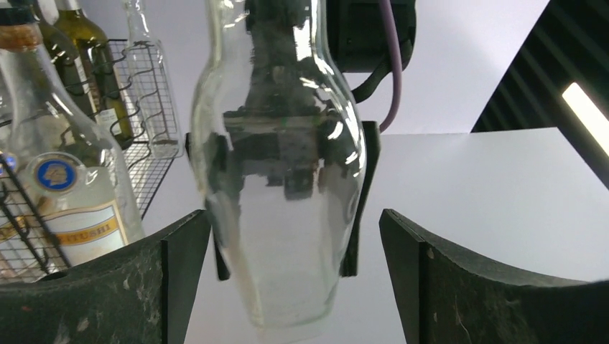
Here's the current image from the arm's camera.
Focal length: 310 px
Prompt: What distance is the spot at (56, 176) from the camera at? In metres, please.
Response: 0.244 metres.

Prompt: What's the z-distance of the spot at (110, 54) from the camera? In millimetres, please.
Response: 490 millimetres.

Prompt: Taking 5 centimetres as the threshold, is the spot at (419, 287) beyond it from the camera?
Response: Yes.

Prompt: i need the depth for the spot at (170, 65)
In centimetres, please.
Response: 69.5 centimetres.

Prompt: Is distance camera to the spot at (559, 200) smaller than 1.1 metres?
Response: Yes.

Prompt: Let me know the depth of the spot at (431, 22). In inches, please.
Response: 27.0 inches.

